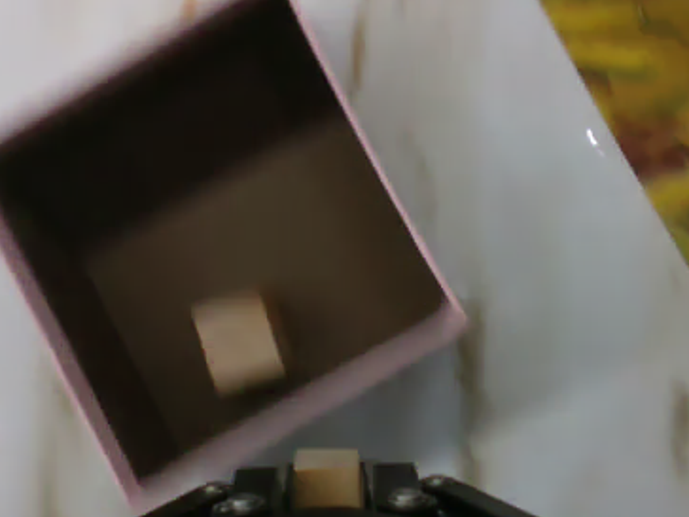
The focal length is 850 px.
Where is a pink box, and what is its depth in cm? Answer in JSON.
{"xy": [190, 190], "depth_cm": 38.9}
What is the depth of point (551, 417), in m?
0.376
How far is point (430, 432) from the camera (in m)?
0.381
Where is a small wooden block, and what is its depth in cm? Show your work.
Pixel: (241, 338)
Endpoints: (205, 352), (276, 330)
Size in the image = sqrt((276 - 205)**2 + (352 - 330)**2) = 74 px
Real size ~ 3.1 cm
Depth = focal length * real size / size in the image = 850 * 3.1 / 74 = 35.6 cm
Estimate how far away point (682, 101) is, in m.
0.372
